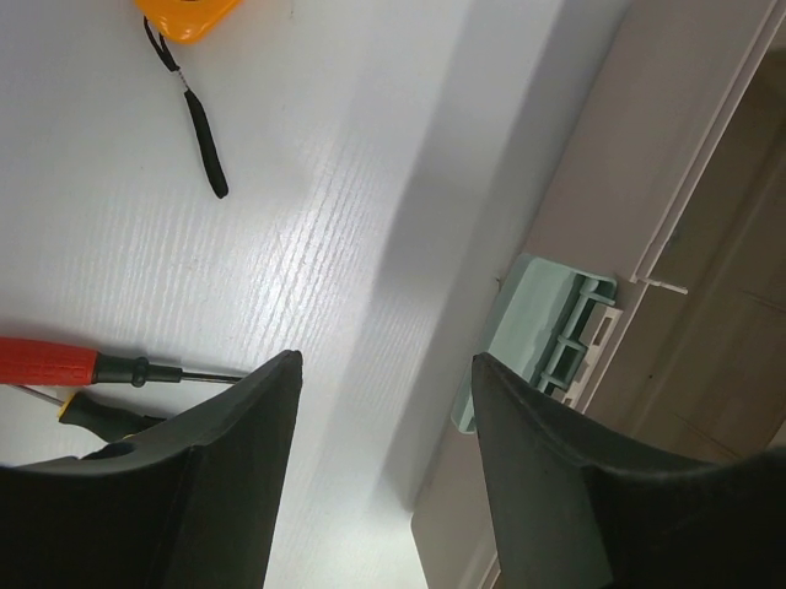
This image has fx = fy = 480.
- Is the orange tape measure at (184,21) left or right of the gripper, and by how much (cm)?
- left by 8.5 centimetres
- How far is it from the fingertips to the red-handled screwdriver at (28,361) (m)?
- 0.193 metres
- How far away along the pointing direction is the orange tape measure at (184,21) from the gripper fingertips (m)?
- 0.136 metres
